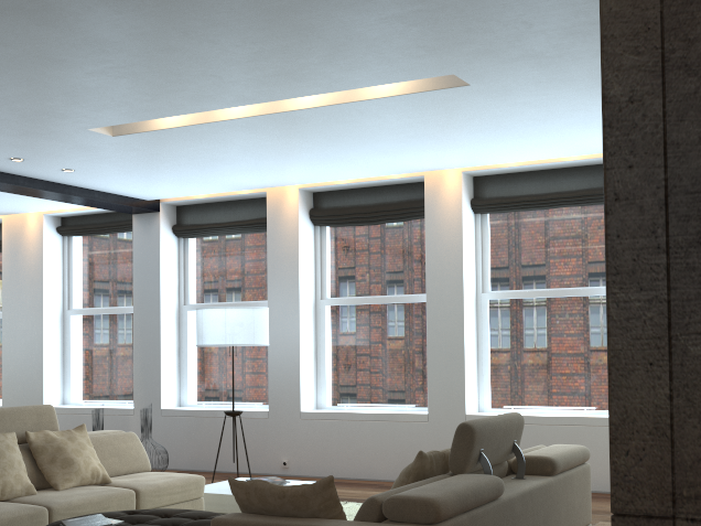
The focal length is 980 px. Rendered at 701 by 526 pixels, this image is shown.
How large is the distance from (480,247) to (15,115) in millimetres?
4531

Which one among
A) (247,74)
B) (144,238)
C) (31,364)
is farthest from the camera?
(31,364)

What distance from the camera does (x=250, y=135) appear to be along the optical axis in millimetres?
7752

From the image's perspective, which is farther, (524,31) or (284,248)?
(284,248)

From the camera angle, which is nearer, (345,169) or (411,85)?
(411,85)

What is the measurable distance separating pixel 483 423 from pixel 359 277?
5518 millimetres

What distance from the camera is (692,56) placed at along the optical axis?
1584mm

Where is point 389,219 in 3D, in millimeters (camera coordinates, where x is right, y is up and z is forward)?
(403, 438, 10044)

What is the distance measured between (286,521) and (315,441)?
595 cm

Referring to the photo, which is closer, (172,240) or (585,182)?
(585,182)

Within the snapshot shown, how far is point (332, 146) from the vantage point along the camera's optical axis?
8.18 m

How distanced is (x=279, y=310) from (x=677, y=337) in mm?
8846

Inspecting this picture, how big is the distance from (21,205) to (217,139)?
434 centimetres

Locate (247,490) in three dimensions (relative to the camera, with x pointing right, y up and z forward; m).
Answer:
(-0.45, -0.99, 4.22)

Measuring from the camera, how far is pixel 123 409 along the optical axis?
442 inches

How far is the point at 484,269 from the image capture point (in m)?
9.61

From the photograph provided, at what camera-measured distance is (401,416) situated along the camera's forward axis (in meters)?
9.53

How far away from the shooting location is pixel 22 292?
1211cm

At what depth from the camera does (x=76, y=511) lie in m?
6.17

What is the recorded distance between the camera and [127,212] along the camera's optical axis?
11175 mm

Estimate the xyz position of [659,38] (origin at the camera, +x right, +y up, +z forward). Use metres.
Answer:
(0.51, 0.37, 1.61)

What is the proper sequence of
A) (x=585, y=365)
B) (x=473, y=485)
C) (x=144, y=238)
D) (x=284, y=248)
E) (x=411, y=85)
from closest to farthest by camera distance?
(x=473, y=485) < (x=411, y=85) < (x=585, y=365) < (x=284, y=248) < (x=144, y=238)

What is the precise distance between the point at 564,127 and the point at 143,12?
372 cm
